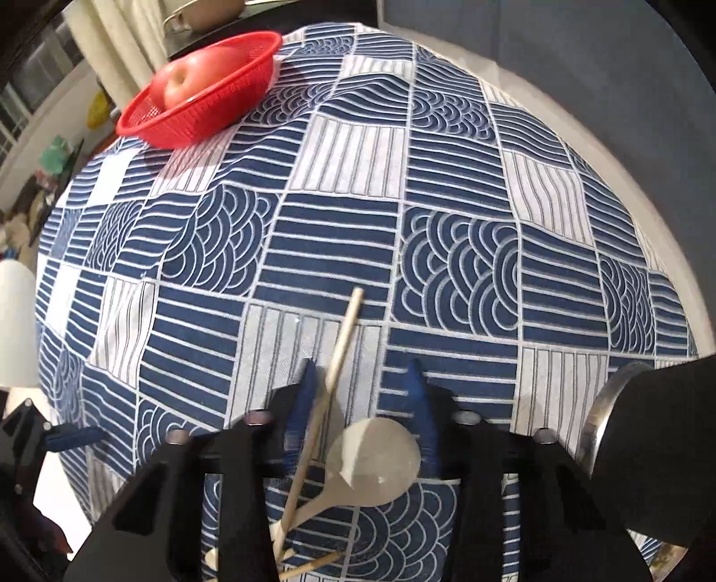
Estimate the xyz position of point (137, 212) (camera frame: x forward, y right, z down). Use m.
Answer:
(0.175, -0.192, -0.074)

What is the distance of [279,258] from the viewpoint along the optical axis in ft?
0.493

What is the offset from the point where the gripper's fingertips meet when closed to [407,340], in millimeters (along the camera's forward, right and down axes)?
(3, 23, -16)

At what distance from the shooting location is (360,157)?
0.170 meters

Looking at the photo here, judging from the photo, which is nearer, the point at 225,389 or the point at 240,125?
the point at 225,389

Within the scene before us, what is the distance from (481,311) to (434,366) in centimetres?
3.9

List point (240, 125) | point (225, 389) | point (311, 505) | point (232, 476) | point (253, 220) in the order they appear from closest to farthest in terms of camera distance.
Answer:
point (232, 476) → point (311, 505) → point (225, 389) → point (253, 220) → point (240, 125)

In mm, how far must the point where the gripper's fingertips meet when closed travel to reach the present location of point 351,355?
10

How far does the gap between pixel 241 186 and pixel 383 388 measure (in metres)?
0.158

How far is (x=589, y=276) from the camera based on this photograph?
0.446 feet

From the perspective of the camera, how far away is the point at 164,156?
0.195 m

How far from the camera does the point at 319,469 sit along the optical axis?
0.115 metres

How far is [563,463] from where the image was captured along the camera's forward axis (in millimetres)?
51

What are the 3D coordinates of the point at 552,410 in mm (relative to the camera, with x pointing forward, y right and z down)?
(114, 107, 62)

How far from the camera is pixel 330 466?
0.107m

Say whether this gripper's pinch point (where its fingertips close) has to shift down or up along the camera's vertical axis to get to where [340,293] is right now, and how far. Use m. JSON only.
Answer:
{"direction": "up", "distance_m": 0.039}

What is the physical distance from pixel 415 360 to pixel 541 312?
0.263 feet

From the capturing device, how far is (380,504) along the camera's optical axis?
10.0cm

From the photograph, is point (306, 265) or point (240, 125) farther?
point (240, 125)

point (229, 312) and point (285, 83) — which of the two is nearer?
point (229, 312)

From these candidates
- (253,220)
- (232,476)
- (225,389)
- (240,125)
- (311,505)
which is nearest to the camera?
(232,476)

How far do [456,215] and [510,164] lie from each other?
75 millimetres

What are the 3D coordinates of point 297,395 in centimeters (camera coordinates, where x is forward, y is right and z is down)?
(9.2, -2.1, 3.5)

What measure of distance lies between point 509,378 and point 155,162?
0.337m

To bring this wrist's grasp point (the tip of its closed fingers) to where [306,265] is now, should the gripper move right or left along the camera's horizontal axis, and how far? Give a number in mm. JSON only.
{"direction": "left", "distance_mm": 29}

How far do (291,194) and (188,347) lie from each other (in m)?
0.113

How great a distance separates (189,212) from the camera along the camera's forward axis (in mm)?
166
